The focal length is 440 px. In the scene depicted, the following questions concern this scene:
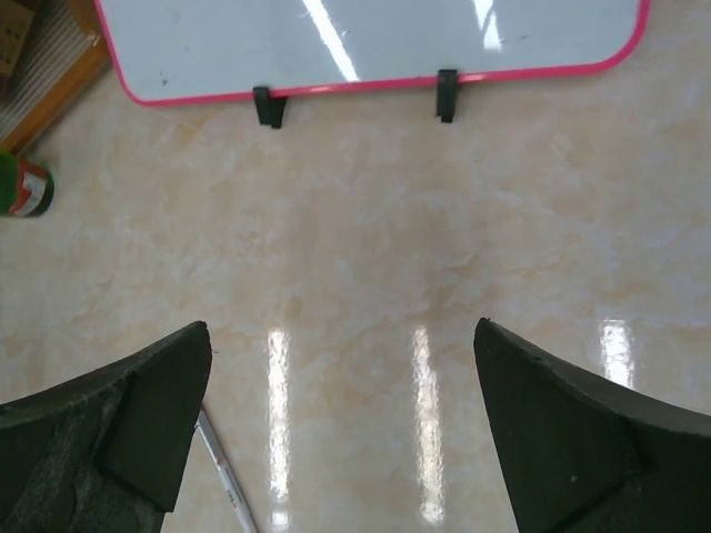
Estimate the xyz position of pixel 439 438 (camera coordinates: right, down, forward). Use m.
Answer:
(0.060, 0.119, 0.308)

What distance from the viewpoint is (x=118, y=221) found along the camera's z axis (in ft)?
1.43

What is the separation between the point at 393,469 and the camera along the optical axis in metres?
0.32

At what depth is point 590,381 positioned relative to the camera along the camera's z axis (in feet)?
0.31

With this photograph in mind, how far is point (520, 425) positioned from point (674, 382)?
218 mm

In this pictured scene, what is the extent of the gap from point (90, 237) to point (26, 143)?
14.2cm

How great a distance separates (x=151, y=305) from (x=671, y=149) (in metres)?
0.43

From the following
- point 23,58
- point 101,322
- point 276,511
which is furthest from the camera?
point 23,58

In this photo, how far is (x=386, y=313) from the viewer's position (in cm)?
33.1

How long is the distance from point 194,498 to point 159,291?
187mm

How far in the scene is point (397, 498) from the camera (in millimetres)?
315

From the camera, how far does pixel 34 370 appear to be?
1.505 ft

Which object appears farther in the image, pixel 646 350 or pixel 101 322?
pixel 101 322

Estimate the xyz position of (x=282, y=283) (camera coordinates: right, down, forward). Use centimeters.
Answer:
(-6.1, 1.1, 36.4)

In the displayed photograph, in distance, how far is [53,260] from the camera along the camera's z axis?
0.47 meters

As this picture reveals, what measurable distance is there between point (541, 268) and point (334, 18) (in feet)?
0.75

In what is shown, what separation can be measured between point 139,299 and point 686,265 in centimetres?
44.1

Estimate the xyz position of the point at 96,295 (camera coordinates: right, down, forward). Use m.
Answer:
(-0.263, 0.026, 0.438)

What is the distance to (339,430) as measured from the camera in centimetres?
33.5

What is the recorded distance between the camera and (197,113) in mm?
414

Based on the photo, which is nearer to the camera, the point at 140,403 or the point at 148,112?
the point at 140,403

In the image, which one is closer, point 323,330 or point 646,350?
point 646,350

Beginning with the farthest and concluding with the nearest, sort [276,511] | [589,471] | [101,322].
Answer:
[101,322]
[276,511]
[589,471]
